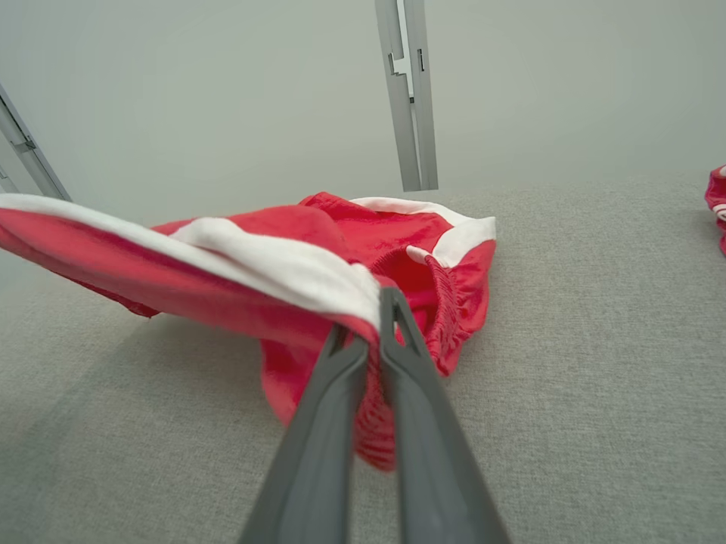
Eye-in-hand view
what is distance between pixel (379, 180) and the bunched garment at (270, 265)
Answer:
73 cm
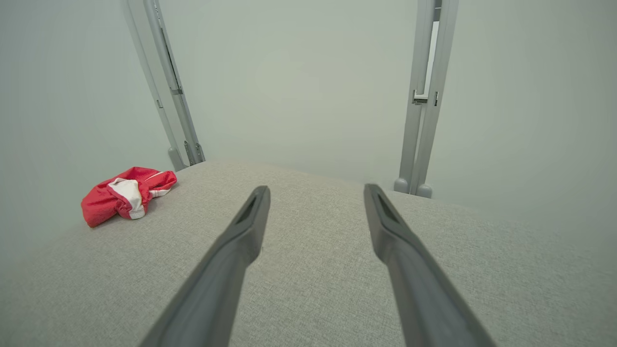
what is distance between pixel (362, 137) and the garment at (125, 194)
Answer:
61 cm
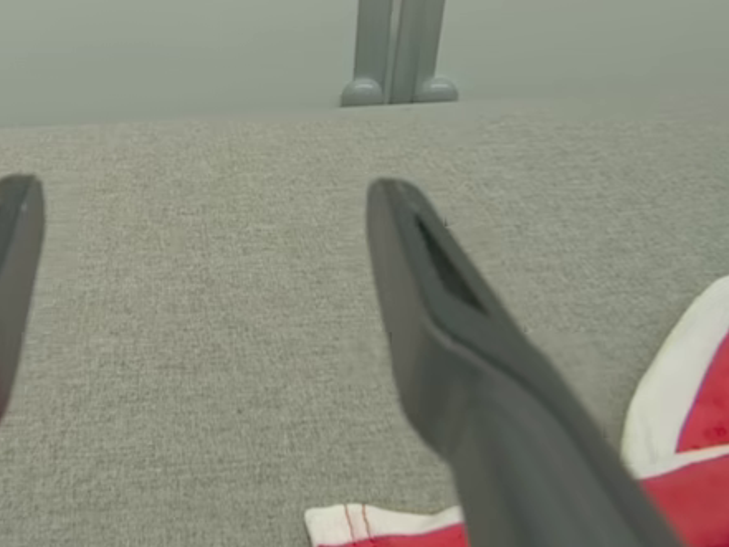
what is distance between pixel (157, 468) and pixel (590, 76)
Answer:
67 cm
